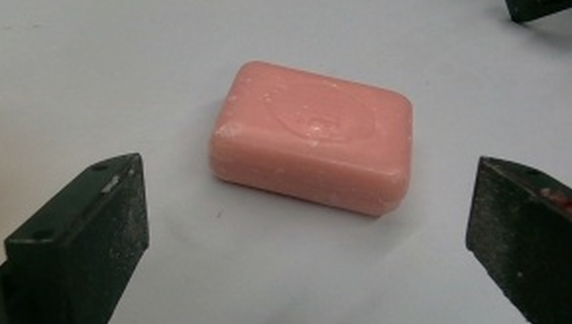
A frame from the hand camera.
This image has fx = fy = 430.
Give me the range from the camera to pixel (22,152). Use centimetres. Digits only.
17.2
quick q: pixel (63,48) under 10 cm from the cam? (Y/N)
N.
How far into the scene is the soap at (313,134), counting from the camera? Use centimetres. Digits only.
16.3
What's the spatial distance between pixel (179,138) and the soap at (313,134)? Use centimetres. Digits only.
6.3
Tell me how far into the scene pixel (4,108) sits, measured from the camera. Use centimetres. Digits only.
18.5
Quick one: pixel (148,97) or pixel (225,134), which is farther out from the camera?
pixel (148,97)
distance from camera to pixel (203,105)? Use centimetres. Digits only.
20.3
